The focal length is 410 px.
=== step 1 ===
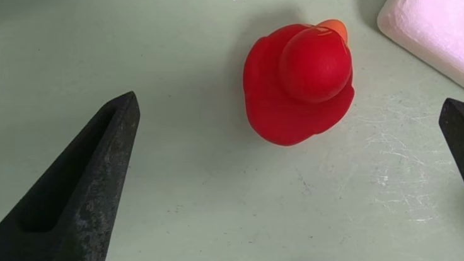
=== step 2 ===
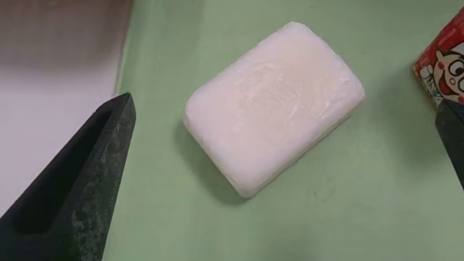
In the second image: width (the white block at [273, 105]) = 6 centimeters.
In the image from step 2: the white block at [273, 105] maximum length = 8 centimeters.
